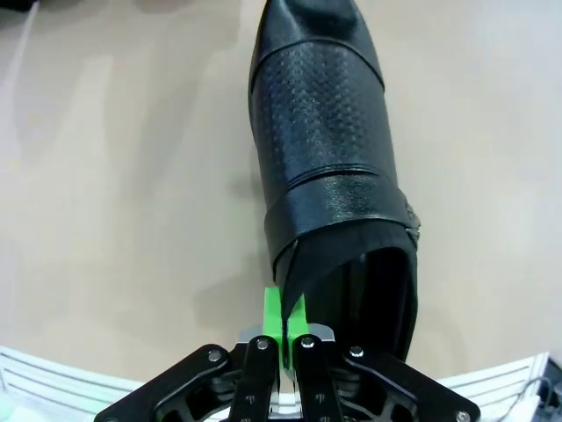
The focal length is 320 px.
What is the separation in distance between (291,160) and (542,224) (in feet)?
0.99

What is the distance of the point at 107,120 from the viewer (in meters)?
0.22

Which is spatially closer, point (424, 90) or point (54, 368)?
point (424, 90)

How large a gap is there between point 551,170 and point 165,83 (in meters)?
0.39

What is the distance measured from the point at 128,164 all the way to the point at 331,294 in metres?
0.17

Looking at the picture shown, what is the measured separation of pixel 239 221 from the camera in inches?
9.00

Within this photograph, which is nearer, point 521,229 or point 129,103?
point 129,103

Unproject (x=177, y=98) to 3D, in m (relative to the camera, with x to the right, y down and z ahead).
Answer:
(-0.078, -0.090, 0.221)

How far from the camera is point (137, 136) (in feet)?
0.72

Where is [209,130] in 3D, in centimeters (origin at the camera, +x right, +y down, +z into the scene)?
(-5.2, -6.4, 22.4)

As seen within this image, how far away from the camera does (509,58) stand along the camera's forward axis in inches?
9.59

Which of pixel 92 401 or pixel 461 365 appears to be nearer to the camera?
pixel 461 365

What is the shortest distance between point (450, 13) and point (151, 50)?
0.28 m

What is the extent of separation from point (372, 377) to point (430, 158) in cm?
20.2

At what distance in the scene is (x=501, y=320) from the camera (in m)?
0.25

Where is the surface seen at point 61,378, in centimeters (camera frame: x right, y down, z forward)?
(-33.2, 24.4, 35.5)

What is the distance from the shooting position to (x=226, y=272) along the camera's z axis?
0.23m

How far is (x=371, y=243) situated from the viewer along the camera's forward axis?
0.11 meters

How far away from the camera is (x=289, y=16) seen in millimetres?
128

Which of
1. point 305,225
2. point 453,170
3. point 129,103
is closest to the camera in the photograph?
point 305,225

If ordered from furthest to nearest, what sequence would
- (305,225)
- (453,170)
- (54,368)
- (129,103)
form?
(54,368) → (453,170) → (129,103) → (305,225)

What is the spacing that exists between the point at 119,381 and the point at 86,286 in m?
0.23

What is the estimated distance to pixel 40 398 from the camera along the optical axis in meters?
0.35
